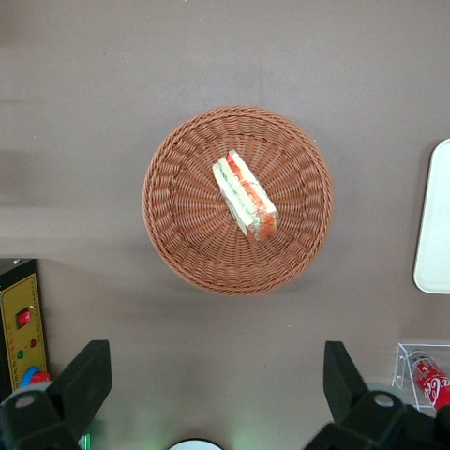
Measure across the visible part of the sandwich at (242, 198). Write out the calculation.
Real span ≈ 5.6 cm
Edges: (228, 207), (262, 186)
Apparent span = √((262 − 228)² + (207 − 186)²) = 40 px
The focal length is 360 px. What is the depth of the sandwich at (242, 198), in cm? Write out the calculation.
Distance = focal length × real span ÷ apparent span = 360 × 5.6 ÷ 40 = 50.4 cm
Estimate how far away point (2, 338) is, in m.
0.542
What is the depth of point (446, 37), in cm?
56.2
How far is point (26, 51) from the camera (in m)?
0.568
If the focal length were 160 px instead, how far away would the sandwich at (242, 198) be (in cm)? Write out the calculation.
Distance = focal length × real span ÷ apparent span = 160 × 5.6 ÷ 40 = 22.4 cm
